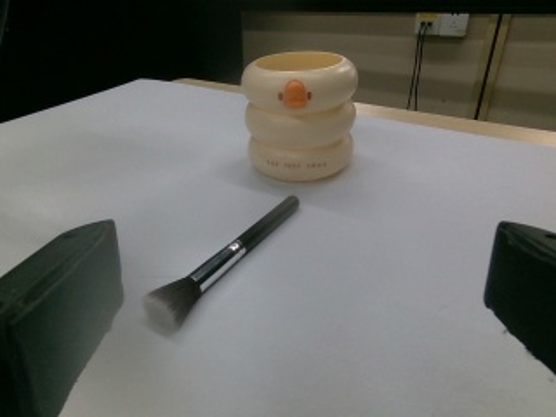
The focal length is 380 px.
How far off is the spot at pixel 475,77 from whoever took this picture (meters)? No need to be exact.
1.38 meters
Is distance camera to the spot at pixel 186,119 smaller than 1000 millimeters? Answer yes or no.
Yes
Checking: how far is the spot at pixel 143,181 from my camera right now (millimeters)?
368 millimeters
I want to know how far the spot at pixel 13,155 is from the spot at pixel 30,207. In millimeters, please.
150 millimeters
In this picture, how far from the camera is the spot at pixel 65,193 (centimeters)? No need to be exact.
36 centimeters
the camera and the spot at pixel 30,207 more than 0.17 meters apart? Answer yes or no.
Yes
